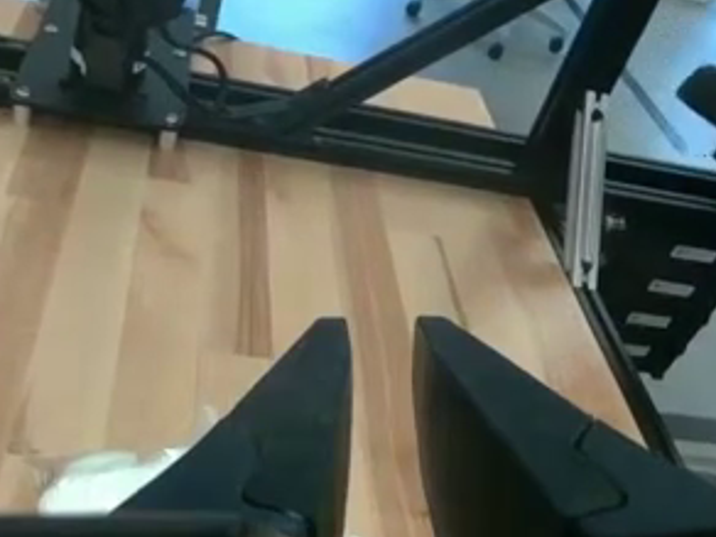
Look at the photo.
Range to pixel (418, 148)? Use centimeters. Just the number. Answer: 66.1
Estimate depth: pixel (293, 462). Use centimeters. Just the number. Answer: 6.6
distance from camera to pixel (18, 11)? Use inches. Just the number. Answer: 26.6
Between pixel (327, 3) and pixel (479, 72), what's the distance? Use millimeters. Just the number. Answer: 635
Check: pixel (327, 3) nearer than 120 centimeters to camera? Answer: No
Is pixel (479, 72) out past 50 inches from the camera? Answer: Yes
